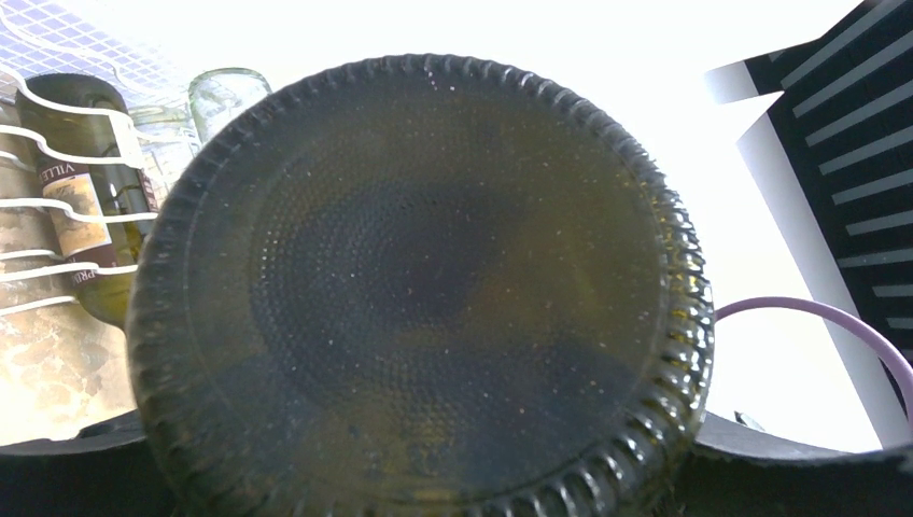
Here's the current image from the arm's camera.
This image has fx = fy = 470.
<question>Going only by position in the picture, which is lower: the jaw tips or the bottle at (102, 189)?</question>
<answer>The jaw tips.</answer>
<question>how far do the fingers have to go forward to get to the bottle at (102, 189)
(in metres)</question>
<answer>Approx. 0.214 metres.</answer>
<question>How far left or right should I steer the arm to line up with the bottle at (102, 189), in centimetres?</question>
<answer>28.8 centimetres to the left.</answer>
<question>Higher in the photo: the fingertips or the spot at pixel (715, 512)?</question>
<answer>The fingertips.</answer>
